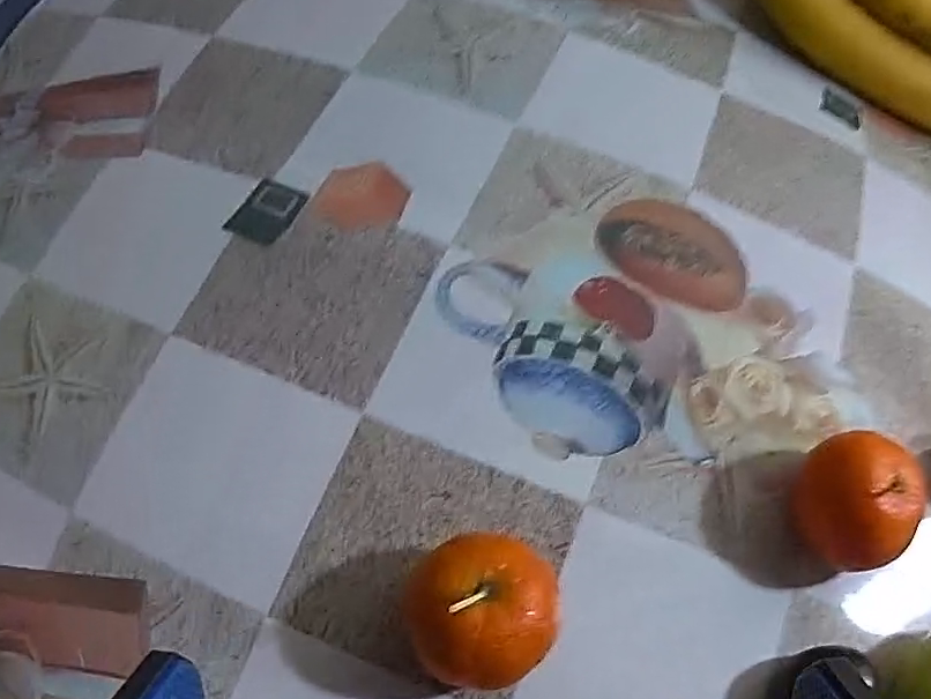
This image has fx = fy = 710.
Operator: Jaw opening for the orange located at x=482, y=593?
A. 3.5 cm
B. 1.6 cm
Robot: A
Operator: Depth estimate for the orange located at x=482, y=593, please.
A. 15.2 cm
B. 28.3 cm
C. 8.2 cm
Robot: A
